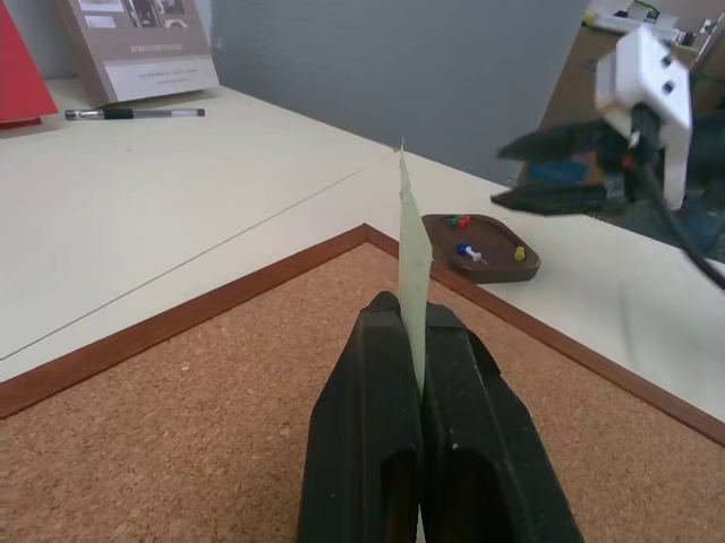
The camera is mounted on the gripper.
Q1. What's the as-the-crow-flies distance from the spot at pixel (159,122) to the spot at pixel (569,347)?
Options: 47 centimetres | 70 centimetres | 103 centimetres
A1. 47 centimetres

Q2. Is the spot at pixel (265,441) nearer the camera than the spot at pixel (615,128), or is it the reverse?
Options: the spot at pixel (615,128) | the spot at pixel (265,441)
A2. the spot at pixel (265,441)

Q3. Camera distance of the spot at pixel (275,448)?
Options: 13 centimetres | 19 centimetres | 27 centimetres
A3. 19 centimetres

